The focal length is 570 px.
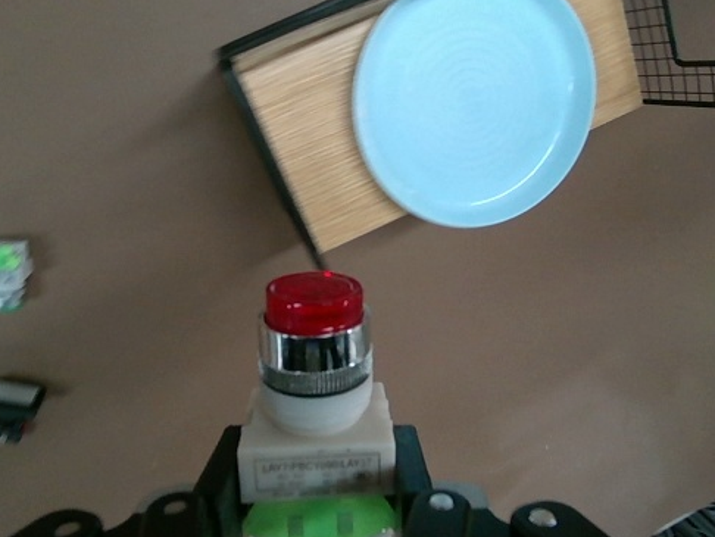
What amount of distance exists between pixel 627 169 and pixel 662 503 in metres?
0.52

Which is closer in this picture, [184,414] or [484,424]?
[184,414]

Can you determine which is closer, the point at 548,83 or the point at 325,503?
the point at 325,503

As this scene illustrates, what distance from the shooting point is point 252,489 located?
0.14 meters

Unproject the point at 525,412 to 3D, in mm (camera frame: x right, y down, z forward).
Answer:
(214, 183, 732)

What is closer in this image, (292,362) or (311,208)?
(292,362)

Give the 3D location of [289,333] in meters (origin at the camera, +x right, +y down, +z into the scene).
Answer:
(-0.015, 0.014, 0.130)

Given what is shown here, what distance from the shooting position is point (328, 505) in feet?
0.46

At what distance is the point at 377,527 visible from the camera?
0.459 feet

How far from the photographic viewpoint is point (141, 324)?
58.2 centimetres

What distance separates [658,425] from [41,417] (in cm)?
77.1

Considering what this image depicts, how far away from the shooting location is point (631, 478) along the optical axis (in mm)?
814

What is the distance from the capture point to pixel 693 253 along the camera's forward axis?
71.2cm

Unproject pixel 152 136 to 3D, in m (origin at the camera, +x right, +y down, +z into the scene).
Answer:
(-0.192, -0.124, 0.526)

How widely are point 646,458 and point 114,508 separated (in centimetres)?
69.7

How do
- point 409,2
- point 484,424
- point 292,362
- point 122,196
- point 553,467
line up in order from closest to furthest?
point 292,362, point 409,2, point 122,196, point 484,424, point 553,467

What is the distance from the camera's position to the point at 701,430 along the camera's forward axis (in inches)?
32.12

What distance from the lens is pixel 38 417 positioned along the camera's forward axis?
1.931ft

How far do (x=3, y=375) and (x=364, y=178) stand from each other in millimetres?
423

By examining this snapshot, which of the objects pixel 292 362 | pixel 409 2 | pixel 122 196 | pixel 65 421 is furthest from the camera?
pixel 65 421

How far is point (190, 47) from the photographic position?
508 mm

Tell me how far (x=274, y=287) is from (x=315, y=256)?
0.29 m

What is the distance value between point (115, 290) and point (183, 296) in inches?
2.56
